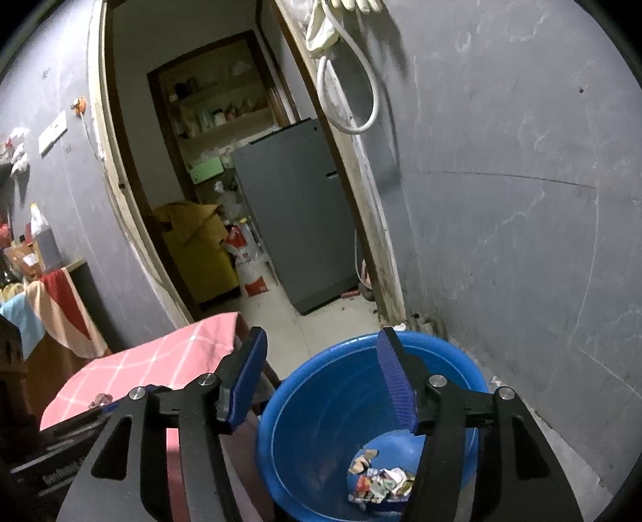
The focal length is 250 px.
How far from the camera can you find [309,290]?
119.2 centimetres

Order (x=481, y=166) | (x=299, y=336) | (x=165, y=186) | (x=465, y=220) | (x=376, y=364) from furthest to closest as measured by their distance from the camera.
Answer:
(x=165, y=186), (x=299, y=336), (x=465, y=220), (x=481, y=166), (x=376, y=364)

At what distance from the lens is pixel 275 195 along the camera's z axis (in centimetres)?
100.9

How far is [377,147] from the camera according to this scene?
2.218ft

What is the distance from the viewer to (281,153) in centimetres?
96.4

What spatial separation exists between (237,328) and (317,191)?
822 mm

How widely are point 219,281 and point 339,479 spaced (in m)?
1.524

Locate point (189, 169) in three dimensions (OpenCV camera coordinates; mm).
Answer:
(-984, -751, 1589)

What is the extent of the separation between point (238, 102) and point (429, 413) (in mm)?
2137

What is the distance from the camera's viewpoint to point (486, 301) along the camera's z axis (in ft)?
1.741

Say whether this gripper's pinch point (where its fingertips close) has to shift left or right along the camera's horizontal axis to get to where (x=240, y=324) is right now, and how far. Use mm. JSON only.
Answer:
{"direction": "left", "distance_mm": 129}

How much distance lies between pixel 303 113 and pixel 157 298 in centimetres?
142.2

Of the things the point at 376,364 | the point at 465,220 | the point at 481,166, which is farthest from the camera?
the point at 465,220

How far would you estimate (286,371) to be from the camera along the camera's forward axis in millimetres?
942

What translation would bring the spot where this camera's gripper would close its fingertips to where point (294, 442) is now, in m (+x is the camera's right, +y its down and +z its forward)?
(-0.034, 0.202, 0.147)

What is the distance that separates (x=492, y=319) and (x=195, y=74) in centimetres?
243.8

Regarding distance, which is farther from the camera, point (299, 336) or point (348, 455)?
point (299, 336)

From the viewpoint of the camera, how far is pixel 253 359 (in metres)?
0.099

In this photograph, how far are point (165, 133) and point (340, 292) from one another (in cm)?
176.7

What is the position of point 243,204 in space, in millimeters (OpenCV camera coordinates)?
(-493, -415, 1545)

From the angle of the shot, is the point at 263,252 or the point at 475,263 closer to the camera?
the point at 475,263

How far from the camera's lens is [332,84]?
1.932 feet

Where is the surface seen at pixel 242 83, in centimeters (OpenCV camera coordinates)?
(-61.3, -148.2, 150.7)

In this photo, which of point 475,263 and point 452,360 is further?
point 475,263

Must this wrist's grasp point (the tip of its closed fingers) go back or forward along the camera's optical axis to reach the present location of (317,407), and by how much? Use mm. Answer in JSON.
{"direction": "forward", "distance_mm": 203}

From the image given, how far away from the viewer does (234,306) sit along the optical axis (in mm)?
1608

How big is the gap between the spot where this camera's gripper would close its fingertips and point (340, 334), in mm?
939
